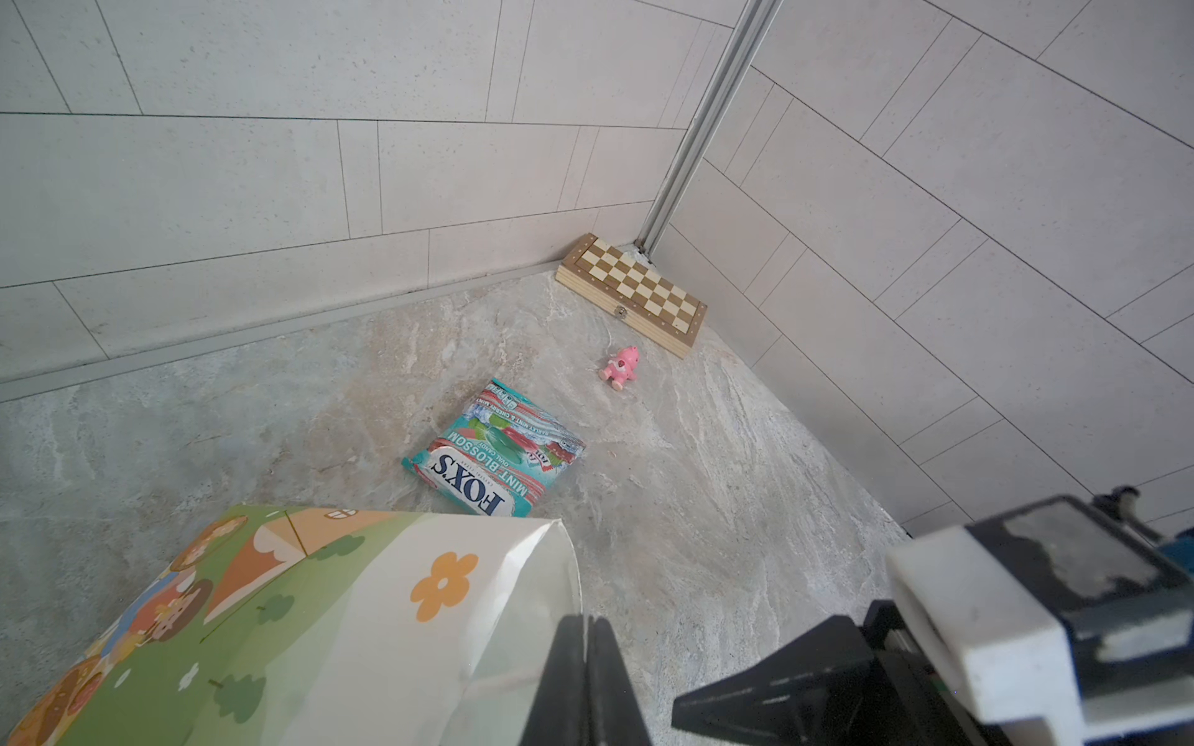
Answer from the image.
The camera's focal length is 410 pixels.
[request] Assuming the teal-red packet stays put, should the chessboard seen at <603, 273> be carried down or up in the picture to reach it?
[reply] down
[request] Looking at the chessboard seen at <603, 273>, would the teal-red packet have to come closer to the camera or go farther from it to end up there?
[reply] farther
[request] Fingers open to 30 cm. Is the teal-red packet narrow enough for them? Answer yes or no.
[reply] yes
